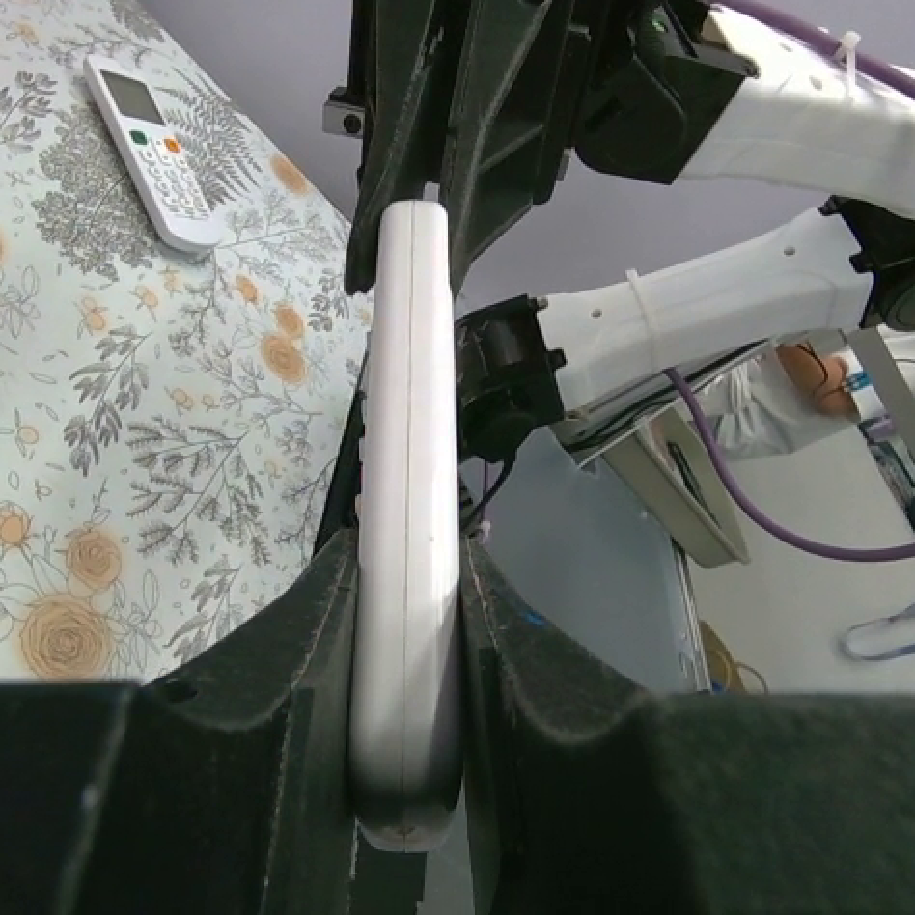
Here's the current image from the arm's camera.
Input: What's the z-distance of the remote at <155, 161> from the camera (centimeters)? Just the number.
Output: 47.7
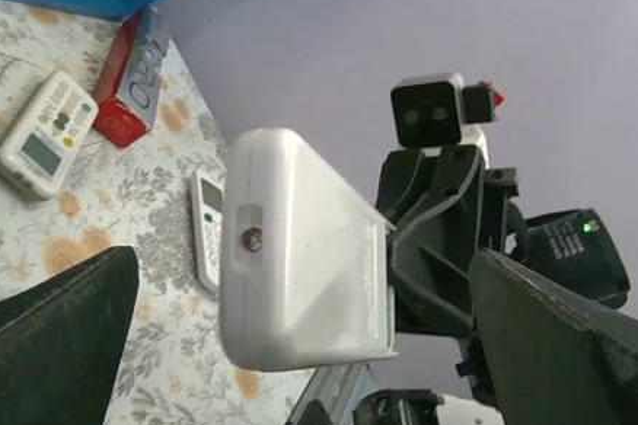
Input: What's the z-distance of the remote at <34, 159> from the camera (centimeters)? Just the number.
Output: 40.4
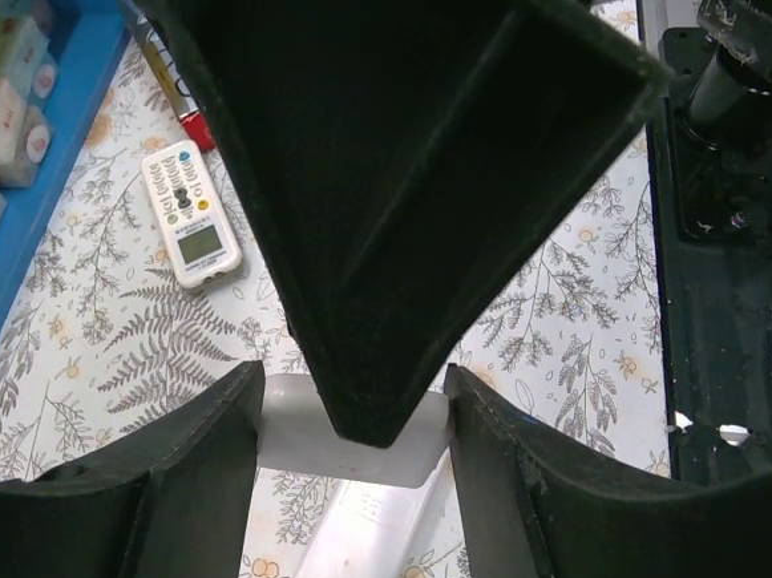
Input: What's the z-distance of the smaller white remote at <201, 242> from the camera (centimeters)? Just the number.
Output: 37.6
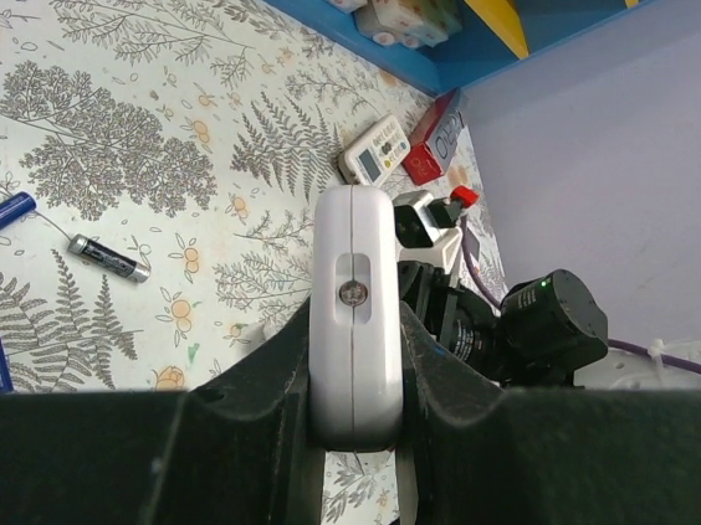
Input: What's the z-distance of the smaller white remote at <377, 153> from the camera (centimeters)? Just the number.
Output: 49.3
